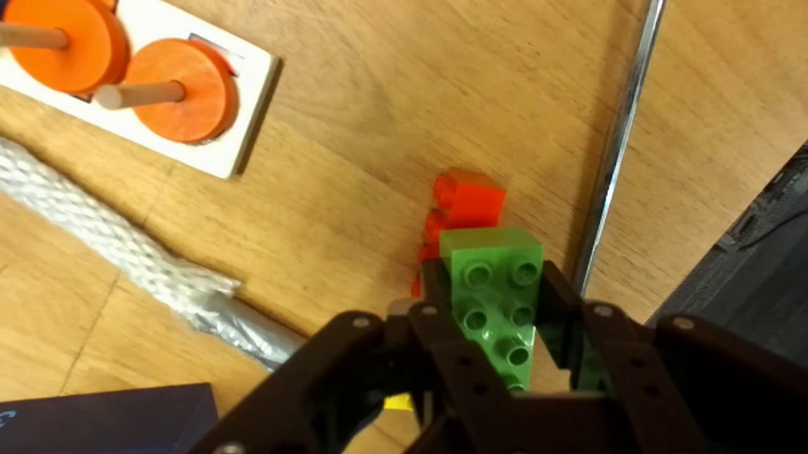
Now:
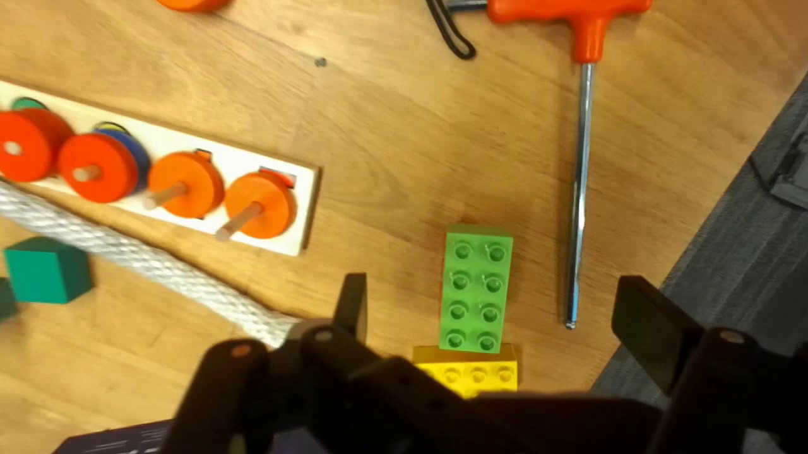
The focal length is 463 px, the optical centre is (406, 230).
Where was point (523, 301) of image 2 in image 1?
hidden
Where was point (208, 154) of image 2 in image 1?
[113, 1]
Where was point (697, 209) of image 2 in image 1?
[743, 191]
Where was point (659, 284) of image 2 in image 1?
[680, 279]
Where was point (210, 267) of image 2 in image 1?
[92, 183]
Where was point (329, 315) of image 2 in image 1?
[260, 273]
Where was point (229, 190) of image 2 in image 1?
[137, 57]
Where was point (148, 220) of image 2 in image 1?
[2, 95]
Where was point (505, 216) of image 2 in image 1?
[518, 167]
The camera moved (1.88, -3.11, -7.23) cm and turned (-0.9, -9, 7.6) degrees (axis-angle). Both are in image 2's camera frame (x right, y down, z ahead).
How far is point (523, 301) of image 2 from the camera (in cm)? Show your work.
In image 1: hidden, so can't triangulate
Estimated depth ~ 28.1 cm
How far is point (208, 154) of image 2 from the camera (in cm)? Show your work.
In image 1: (113, 1)
Lens distortion: small
Without the rotation = (113, 1) rotated by (0.9, 9, -7.6) degrees = (180, 45)
Shift in y = 45 - 154 = -109 px
Pixels from centre = 45 - 230 = -185 px
Depth = (focal length * move down - pixels from centre * move ahead) / shift = (463 * (-3.11) - (-185) * (-7.23)) / (-109) = (-1439.93 - 1337.55) / (-109) = -2777.48 / (-109) = 25.5 cm
